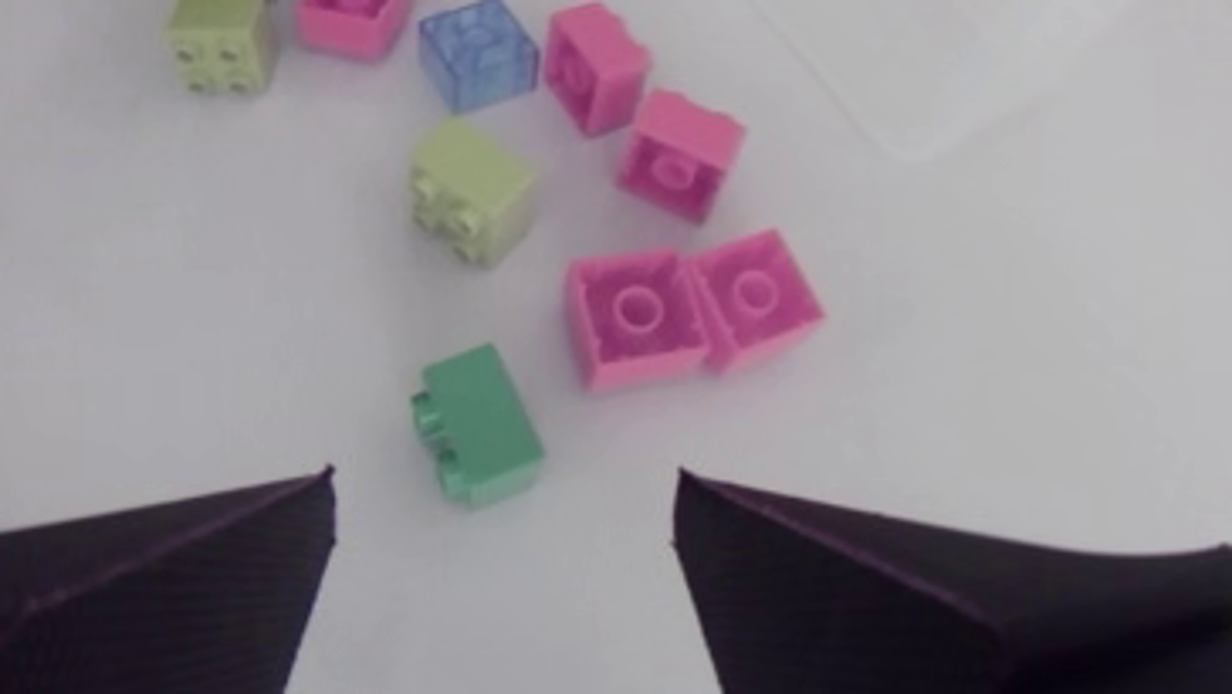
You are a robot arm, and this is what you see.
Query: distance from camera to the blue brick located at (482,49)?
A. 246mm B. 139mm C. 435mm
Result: A
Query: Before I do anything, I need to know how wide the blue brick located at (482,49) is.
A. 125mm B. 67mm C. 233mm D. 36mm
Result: D
